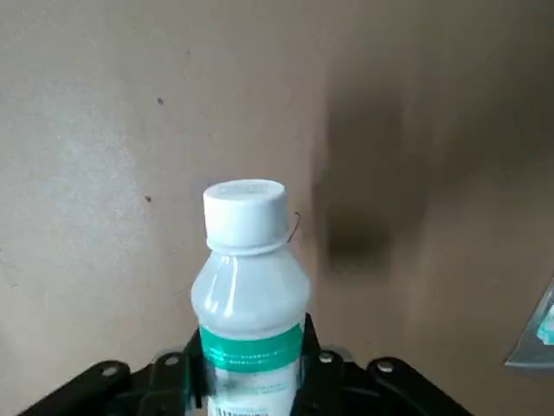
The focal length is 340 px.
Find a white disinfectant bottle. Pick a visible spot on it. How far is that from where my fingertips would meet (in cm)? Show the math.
Where the fingertips would meet: pixel (259, 327), depth ≈ 15.6 cm
White disinfectant bottle: pixel (251, 288), depth ≈ 10.7 cm
Forward = object depth - fingertip depth = 10.7 - 15.6 = -4.9 cm
Right of the fingertips ≈ 0.0 cm
Down from the fingertips ≈ -2.9 cm
Straight-line distance = sqrt(forward^2 + right^2 + down^2) = sqrt((-4.9)^2 + 0.0^2 + (-2.9)^2) = 5.7 cm
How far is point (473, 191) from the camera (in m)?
0.172
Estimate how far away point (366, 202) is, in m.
0.180
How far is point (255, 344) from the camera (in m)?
0.109
